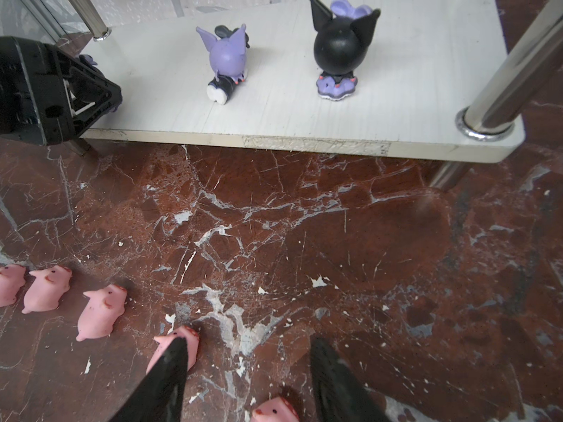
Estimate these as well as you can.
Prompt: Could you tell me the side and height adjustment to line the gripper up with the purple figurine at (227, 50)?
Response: left 19 mm, up 114 mm

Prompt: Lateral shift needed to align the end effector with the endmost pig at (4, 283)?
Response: left 269 mm

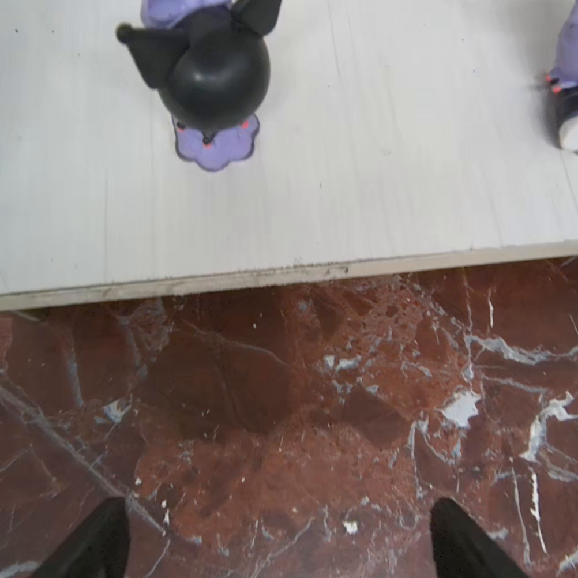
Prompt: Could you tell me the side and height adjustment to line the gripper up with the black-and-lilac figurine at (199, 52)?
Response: left 23 mm, up 97 mm

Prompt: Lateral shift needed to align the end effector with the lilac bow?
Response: left 32 mm

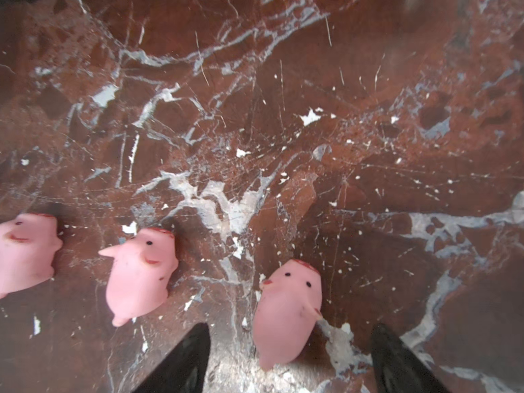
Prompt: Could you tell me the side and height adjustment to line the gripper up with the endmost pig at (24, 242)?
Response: left 160 mm, up 7 mm

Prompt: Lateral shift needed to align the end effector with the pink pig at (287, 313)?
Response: left 1 mm

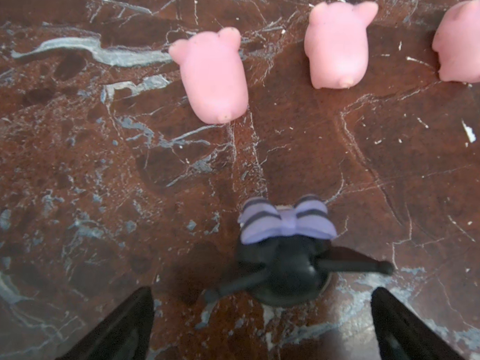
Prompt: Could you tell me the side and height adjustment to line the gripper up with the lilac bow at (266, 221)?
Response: right 1 mm, up 43 mm

